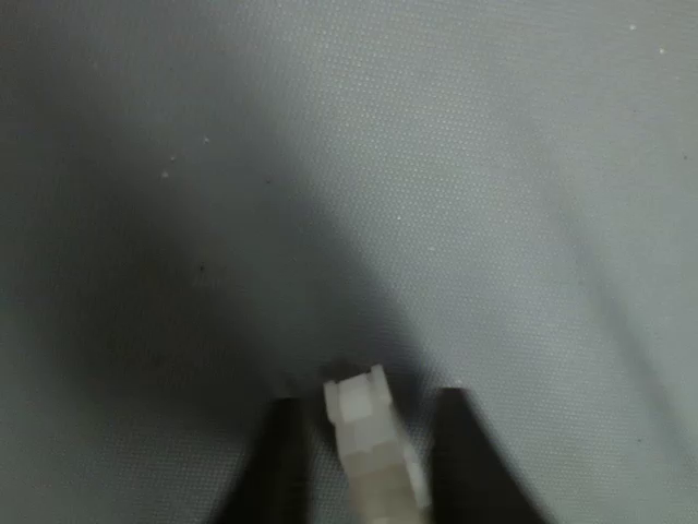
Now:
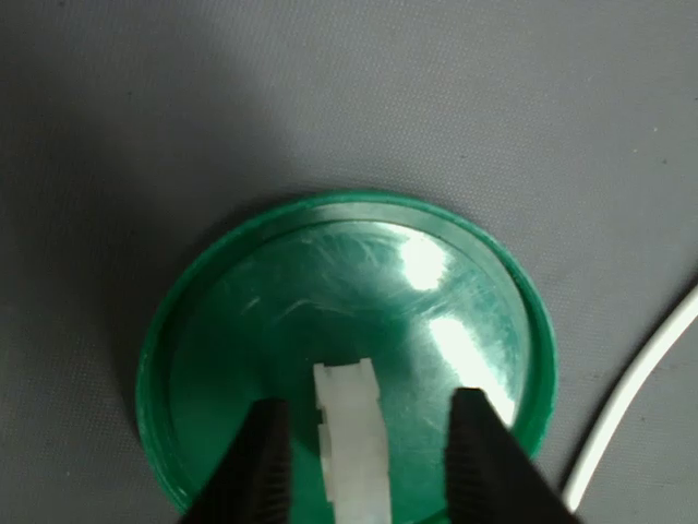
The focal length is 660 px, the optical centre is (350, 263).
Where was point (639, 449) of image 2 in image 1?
out of view
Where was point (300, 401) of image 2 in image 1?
on the gripper
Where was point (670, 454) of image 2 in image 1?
out of view
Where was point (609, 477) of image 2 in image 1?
out of view
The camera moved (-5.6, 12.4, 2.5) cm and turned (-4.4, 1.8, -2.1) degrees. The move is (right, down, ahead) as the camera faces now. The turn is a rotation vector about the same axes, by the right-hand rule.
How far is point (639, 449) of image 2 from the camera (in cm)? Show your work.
Match in image 1: out of view, so can't triangulate
Depth ~ 14.8 cm
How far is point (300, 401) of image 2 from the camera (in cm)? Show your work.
Match in image 1: it moves with the camera, so can't triangulate
Depth ~ 12.9 cm
